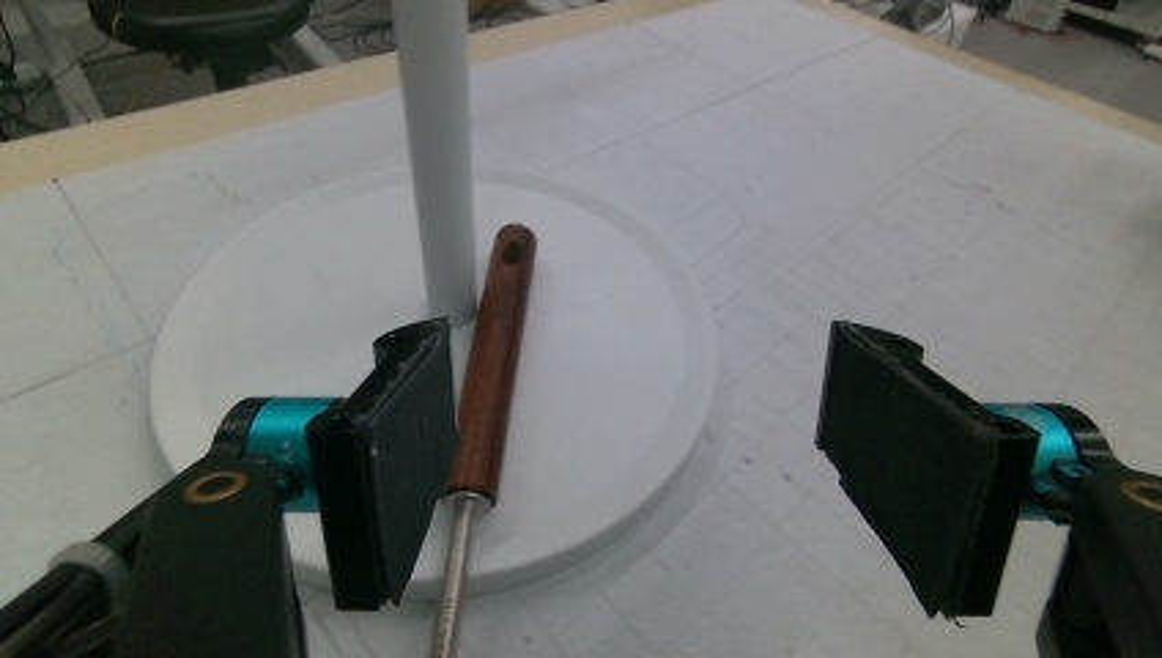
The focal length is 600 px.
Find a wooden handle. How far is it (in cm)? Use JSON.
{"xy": [489, 376], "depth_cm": 19.8}
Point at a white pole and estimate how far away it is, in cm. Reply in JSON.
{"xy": [445, 190], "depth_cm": 18.5}
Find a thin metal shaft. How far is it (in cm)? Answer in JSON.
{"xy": [470, 503], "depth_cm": 17.0}
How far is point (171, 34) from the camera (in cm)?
89.7
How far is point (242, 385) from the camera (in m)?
0.204
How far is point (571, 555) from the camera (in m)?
0.179
